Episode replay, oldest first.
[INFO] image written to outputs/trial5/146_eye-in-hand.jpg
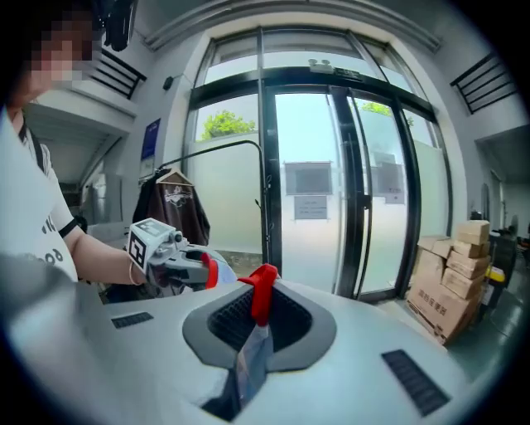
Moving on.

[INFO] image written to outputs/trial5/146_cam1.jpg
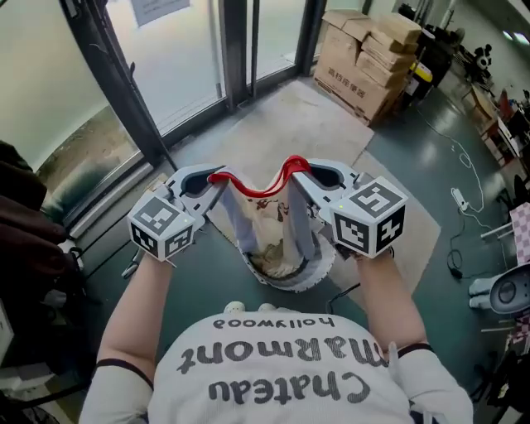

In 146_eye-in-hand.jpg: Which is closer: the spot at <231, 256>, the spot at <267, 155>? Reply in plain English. The spot at <267, 155> is nearer the lens.
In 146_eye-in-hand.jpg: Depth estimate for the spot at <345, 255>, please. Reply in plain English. About 1031 mm from the camera.
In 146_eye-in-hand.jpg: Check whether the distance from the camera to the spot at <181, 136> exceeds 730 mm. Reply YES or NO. YES
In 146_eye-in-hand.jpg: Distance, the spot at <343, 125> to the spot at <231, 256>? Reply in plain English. Looks like 1732 mm.
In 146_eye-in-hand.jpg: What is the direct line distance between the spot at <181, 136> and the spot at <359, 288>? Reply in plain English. About 2526 mm apart.
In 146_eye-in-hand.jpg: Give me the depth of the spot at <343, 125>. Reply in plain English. Approximately 929 mm.
